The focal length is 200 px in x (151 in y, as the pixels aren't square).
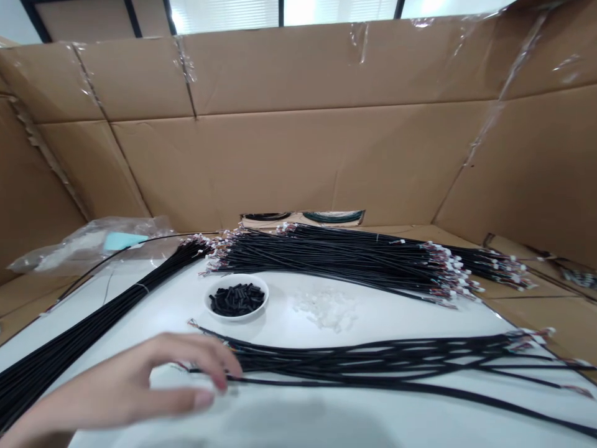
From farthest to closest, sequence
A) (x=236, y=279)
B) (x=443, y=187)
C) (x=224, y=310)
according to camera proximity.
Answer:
(x=443, y=187), (x=236, y=279), (x=224, y=310)

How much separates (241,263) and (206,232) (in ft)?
0.824

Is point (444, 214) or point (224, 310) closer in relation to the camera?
point (224, 310)

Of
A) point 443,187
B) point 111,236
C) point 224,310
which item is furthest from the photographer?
point 443,187

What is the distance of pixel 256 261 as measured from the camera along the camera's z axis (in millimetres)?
464

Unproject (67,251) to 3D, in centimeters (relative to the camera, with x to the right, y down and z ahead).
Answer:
(-62.6, 10.2, 42.5)

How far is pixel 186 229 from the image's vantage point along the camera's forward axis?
612 millimetres

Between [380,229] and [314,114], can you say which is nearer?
[314,114]

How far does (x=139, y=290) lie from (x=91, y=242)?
0.374 m

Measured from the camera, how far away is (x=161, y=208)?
0.554 m

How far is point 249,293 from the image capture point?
0.368m

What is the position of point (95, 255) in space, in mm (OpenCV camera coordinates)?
(-540, 112, 432)

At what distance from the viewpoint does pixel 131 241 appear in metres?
0.463

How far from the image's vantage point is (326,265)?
0.474 meters

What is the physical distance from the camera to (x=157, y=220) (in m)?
0.540

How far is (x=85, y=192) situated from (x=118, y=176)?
141mm

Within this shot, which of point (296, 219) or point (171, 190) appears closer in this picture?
point (171, 190)

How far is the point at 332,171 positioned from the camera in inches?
23.29

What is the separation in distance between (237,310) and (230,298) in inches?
1.38

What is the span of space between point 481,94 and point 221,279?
0.800 meters

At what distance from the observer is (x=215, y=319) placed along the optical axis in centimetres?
32.4

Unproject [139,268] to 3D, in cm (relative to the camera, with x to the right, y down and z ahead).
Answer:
(-39.6, 15.0, 42.5)

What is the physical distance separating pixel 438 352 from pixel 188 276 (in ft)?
1.550
